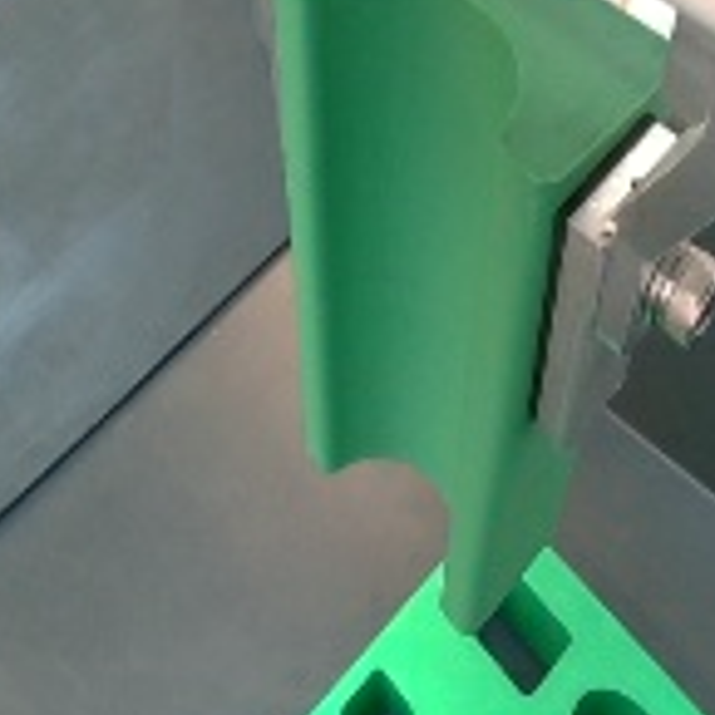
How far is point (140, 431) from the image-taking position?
515 mm

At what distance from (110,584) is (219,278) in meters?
0.184

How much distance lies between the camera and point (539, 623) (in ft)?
1.273

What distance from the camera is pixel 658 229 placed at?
0.106m

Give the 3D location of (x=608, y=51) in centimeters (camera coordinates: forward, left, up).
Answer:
(12.0, -3.9, 3.5)

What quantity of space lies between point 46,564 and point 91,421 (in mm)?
78

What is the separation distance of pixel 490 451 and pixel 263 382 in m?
0.395

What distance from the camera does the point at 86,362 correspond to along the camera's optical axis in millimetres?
520

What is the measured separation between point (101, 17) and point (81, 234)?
0.110 m

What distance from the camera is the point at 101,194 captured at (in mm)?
532

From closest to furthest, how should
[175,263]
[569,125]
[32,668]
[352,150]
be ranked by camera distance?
[569,125] → [352,150] → [32,668] → [175,263]

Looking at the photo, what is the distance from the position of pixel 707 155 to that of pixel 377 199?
0.228 feet

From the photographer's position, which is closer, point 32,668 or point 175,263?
point 32,668

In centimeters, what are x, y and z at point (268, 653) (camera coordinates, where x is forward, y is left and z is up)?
(43.0, 5.0, -12.6)

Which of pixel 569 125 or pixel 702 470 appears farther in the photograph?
pixel 702 470

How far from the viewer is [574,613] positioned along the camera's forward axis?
37.0 cm

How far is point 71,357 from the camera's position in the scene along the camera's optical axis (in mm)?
516

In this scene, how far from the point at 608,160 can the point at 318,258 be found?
67mm

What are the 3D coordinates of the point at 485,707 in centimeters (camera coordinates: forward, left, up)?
(35.2, -6.0, -12.4)

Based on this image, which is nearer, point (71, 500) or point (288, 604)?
point (288, 604)

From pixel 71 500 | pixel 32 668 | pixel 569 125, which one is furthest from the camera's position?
pixel 71 500

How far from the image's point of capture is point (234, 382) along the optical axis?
0.529 meters

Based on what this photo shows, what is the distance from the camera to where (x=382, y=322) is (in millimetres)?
169
